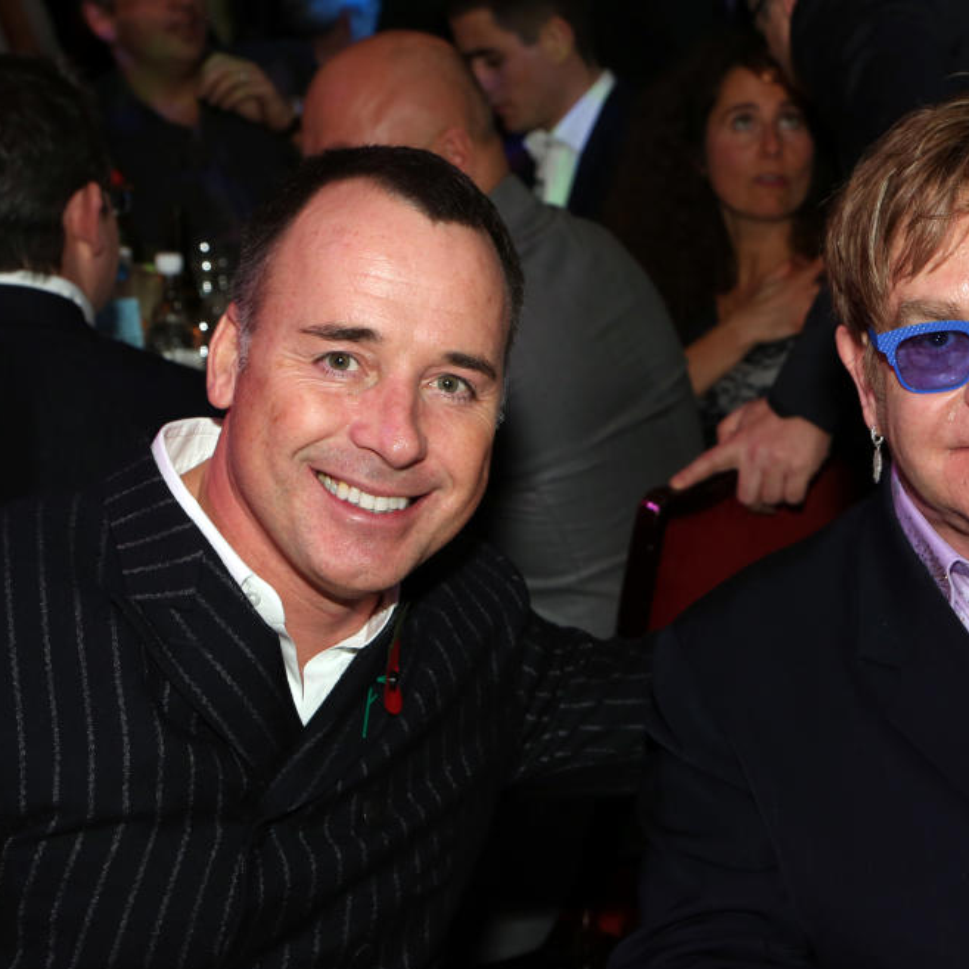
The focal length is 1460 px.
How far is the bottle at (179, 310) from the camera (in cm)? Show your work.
Edge pixels: (176, 252), (176, 362)
Real size ~ 30.7 cm
Size in the image = 362 - 252 = 110 px
Distance from the camera = focal length * real size / size in the image = 1460 * 30.7 / 110 = 407.5 cm
